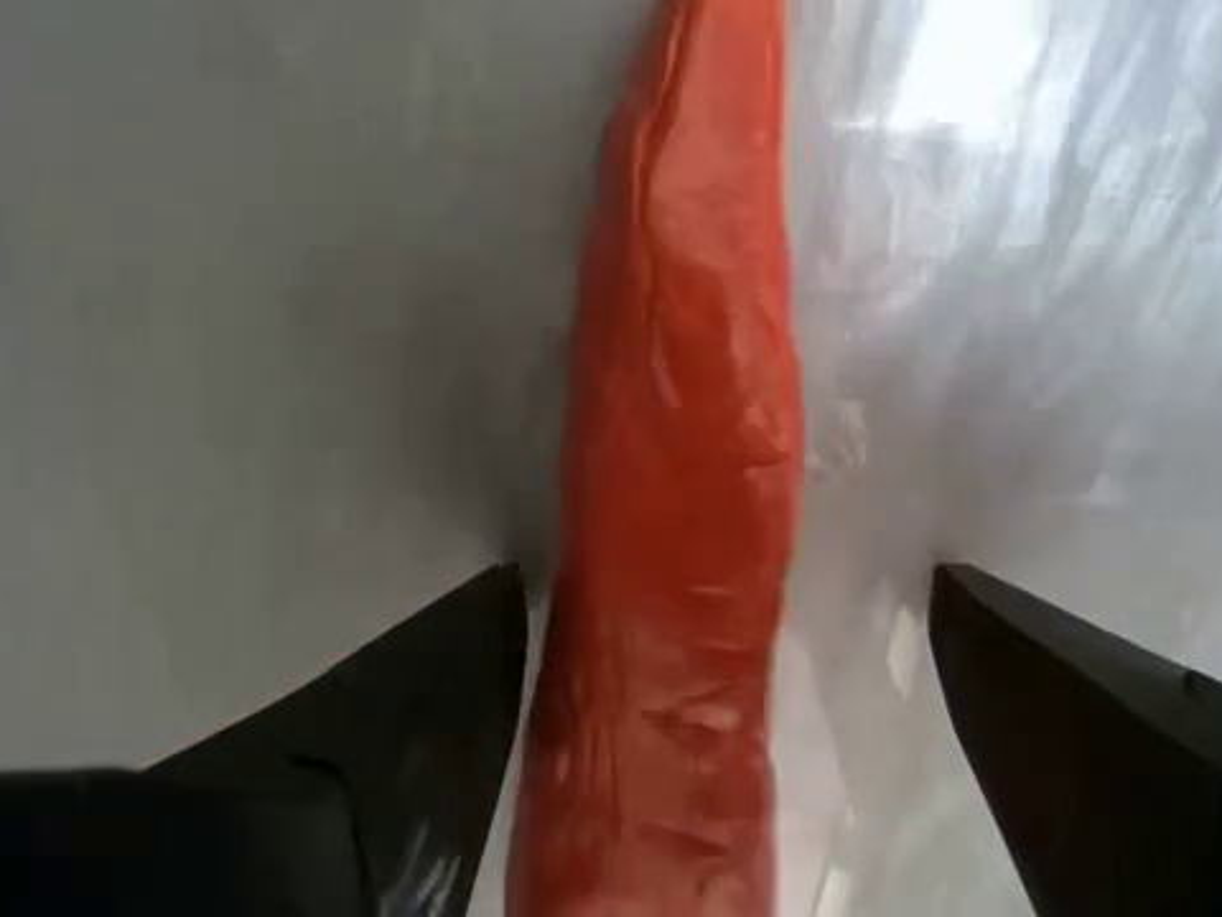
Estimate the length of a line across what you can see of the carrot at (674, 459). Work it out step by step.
Real size: about 2.7 cm
Edges: (564, 454), (803, 466)
Size in pixels = sqrt((803 - 564)^2 + (466 - 454)^2) = 239 px
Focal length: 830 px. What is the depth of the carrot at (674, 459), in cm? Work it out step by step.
Distance from the camera = focal length * real size / size in pixels = 830 * 2.7 / 239 = 9.4 cm
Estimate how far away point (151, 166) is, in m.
0.096
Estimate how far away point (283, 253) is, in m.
0.099
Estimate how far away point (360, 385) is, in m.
0.105
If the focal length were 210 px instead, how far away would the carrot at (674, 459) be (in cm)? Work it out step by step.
Distance from the camera = focal length * real size / size in pixels = 210 * 2.7 / 239 = 2.4 cm
